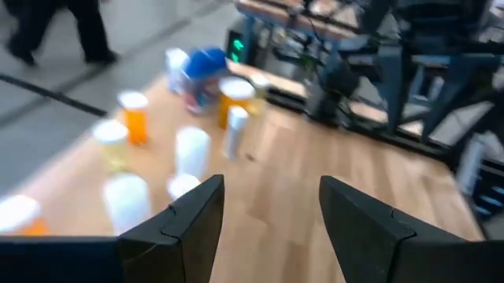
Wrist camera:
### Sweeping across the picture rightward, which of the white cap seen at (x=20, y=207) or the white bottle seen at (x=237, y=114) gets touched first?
the white cap

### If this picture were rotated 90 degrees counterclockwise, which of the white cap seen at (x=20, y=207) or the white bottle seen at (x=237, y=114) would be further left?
the white bottle

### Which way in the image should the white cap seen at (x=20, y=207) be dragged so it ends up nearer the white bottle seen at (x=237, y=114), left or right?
right

